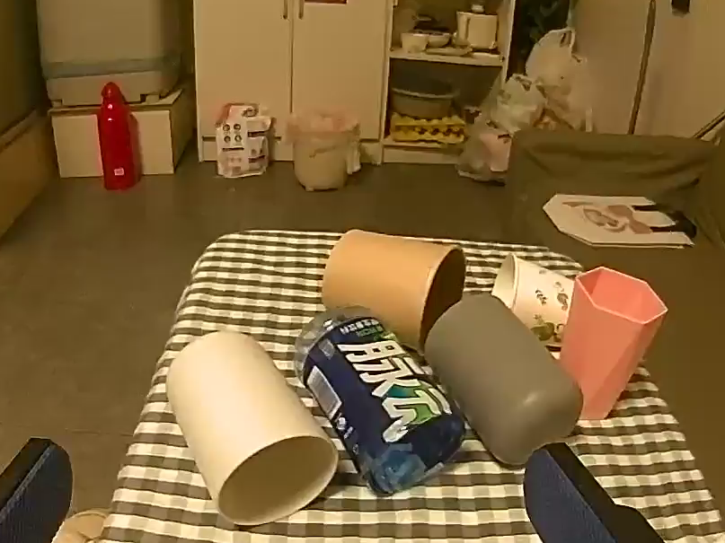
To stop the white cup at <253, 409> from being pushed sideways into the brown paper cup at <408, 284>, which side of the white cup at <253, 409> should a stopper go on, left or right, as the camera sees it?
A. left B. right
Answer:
B. right
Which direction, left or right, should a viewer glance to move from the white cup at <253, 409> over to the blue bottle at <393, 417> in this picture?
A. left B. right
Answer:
B. right
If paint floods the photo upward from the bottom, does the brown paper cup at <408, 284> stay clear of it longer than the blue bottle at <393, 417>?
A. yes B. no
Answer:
A. yes
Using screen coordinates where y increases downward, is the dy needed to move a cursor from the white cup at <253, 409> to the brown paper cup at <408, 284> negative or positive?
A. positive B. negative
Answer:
B. negative
